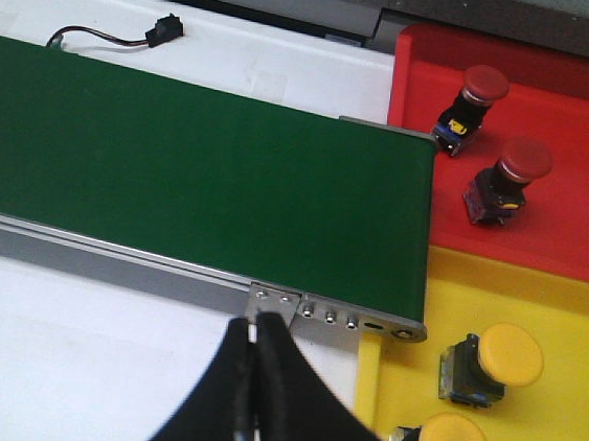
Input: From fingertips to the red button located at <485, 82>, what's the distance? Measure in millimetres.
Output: 387 mm
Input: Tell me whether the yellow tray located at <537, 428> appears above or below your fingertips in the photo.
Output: below
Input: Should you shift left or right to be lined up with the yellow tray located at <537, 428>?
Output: right
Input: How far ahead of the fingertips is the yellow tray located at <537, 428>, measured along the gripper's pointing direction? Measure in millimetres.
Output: 188 mm
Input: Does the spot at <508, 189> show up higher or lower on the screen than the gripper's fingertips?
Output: higher
